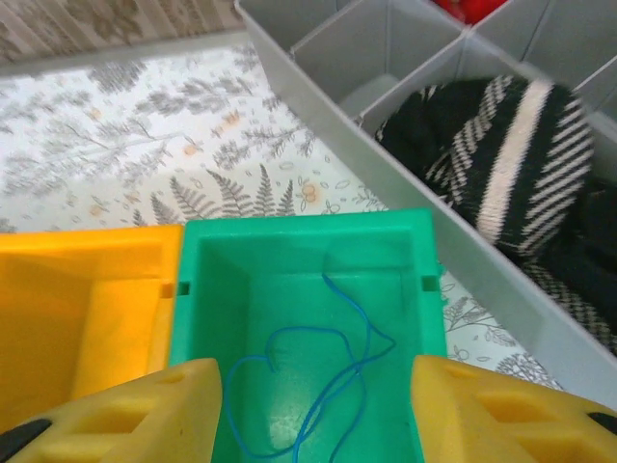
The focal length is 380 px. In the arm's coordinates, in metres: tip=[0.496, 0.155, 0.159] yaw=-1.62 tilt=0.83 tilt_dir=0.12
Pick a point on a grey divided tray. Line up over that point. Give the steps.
Grey divided tray: at (343, 62)
Where the gripper would land: (356, 376)
Offset right in the picture ≈ 0.007 m (measured in the arm's xy plane; from this camera angle, the point appears left of the landing spot)
Offset up in the picture ≈ 0.190 m
Picture right, in the arm's axes = (cos(yaw), sin(yaw)) = (cos(-1.62), sin(-1.62)) = (-0.049, -0.999)
Picture up, in the arm's axes = (-sin(yaw), cos(yaw)) = (0.999, -0.049)
Move = offset right × picture right + offset up × picture up = 0.007 × (-0.049, -0.999) + 0.190 × (0.999, -0.049) = (0.189, -0.016) m
Target = tip + move = (0.496, 0.155) + (0.189, -0.016) = (0.685, 0.139) m
Distance to move = √(0.189² + (-0.016)²) = 0.190 m
Already lined up (within 0.02 m)? 0.190 ≥ 0.02, so no
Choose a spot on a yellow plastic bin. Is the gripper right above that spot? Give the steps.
Yellow plastic bin: at (87, 296)
Where the gripper would land: (356, 376)
Offset right in the picture ≈ -0.187 m
Offset up in the picture ≈ 0.056 m
Picture right, in the arm's axes = (cos(yaw), sin(yaw)) = (cos(-1.62), sin(-1.62)) = (-0.049, -0.999)
Picture up, in the arm's axes = (-sin(yaw), cos(yaw)) = (0.999, -0.049)
Move = offset right × picture right + offset up × picture up = -0.187 × (-0.049, -0.999) + 0.056 × (0.999, -0.049) = (0.065, 0.184) m
Target = tip + move = (0.496, 0.155) + (0.065, 0.184) = (0.561, 0.339) m
Distance to move = √(0.065² + 0.184²) = 0.195 m
Lined up (within 0.02 m)? 0.195 ≥ 0.02, so no
